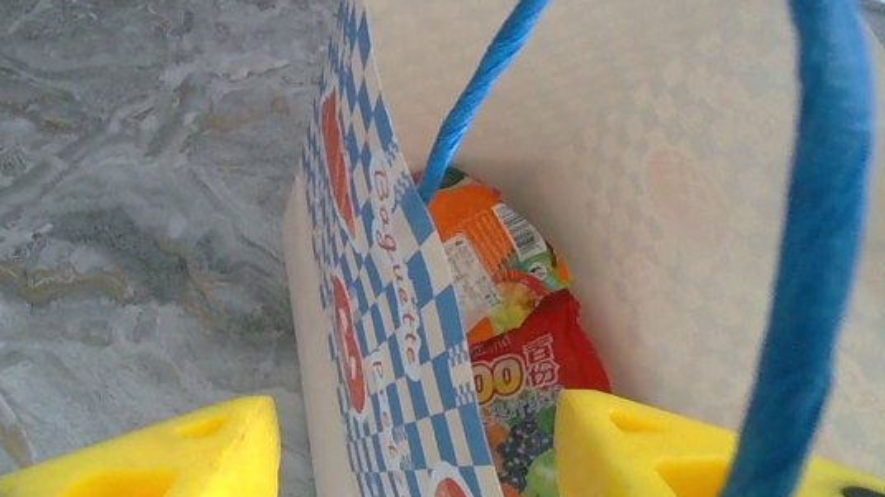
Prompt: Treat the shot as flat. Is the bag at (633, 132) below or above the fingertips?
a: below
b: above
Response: b

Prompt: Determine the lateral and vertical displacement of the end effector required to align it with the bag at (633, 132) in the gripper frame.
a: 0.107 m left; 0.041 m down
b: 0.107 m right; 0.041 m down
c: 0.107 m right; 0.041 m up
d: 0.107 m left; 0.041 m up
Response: b

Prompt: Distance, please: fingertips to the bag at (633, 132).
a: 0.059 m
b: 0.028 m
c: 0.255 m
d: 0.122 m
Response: c

